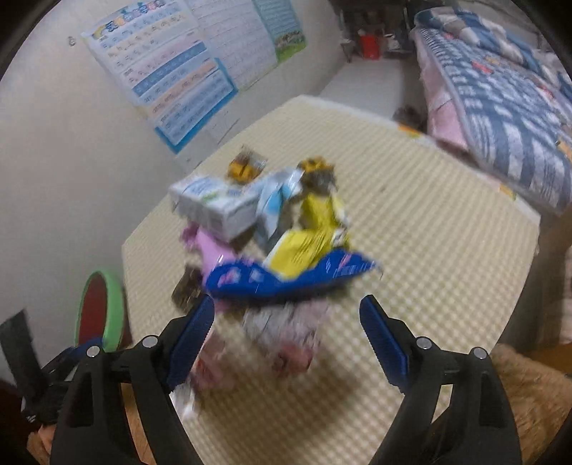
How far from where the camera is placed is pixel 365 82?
1.25m

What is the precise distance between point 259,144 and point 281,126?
6.0cm

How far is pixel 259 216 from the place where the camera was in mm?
228

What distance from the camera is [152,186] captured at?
23.18 inches

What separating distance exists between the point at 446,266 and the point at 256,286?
0.19m

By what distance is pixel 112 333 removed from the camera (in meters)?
0.25

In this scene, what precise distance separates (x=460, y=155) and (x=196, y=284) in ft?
1.29

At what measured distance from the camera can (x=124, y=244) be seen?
386 millimetres

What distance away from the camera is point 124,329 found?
0.903ft

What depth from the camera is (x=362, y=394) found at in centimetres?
15.4

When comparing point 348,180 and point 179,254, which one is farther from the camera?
point 179,254

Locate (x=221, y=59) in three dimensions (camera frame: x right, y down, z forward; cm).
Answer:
(-25.7, -71.5, 61.4)

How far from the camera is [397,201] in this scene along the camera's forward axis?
0.23 m

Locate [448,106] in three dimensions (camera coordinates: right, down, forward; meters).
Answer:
(0.286, -0.240, 0.252)

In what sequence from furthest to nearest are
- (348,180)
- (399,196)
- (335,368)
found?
(348,180), (399,196), (335,368)

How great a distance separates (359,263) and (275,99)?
3.612ft

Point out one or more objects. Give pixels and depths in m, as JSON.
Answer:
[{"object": "white carton", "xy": [215, 204], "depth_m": 0.212}, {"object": "blue wrapper", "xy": [286, 285], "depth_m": 0.153}, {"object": "posters", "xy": [172, 82], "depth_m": 0.503}, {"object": "yellow wrapper", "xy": [311, 236], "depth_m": 0.197}, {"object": "pink wrapper", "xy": [211, 250], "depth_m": 0.230}, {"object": "small yellow-brown packet", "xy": [247, 166], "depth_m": 0.313}]

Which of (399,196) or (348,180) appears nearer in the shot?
(399,196)
